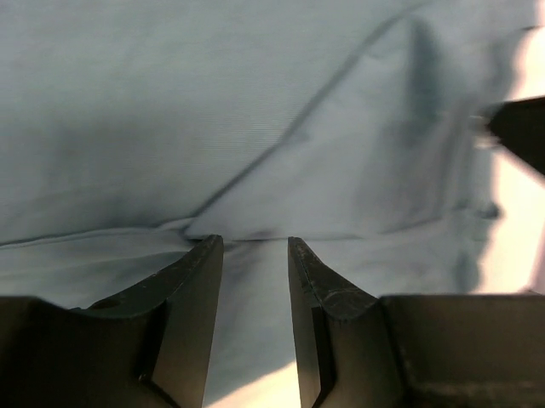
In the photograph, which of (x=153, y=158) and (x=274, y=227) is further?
(x=274, y=227)

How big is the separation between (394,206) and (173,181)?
0.152 m

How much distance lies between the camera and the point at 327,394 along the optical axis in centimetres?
6.7

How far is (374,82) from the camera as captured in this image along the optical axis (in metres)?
0.191

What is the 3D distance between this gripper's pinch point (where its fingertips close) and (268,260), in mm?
45

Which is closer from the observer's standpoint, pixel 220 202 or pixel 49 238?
pixel 49 238

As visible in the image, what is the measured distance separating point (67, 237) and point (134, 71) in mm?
72

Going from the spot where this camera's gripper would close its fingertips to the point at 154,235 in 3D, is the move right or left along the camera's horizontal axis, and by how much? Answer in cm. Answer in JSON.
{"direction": "left", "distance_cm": 4.5}

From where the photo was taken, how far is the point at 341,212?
209 mm

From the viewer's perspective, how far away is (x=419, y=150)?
0.226 meters

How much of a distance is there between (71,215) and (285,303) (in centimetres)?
13.1

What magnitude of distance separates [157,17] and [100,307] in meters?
0.112

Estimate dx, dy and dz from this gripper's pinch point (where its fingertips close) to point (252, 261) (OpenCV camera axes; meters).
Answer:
(-0.002, 0.013, 0.037)

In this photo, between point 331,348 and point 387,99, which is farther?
point 387,99

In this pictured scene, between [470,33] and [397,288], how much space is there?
186 millimetres

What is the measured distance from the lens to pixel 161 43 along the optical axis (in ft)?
0.434

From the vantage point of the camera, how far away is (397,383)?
33 mm

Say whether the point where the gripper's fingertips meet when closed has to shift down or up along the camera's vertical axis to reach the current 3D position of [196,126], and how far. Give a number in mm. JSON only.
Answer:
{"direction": "up", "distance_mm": 53}

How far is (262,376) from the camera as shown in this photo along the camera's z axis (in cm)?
21.7

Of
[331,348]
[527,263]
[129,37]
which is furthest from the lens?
[527,263]

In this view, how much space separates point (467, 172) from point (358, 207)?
0.103m

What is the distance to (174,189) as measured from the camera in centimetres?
15.2

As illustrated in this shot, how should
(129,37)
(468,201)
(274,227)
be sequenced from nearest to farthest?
(129,37)
(274,227)
(468,201)

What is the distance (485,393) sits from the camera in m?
0.029

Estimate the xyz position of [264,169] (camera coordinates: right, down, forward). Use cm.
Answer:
(-0.1, -1.9, 17.2)

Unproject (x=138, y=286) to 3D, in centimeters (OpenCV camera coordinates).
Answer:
(-3.4, 2.1, 8.9)

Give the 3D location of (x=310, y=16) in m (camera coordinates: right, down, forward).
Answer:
(0.021, -0.092, 0.160)
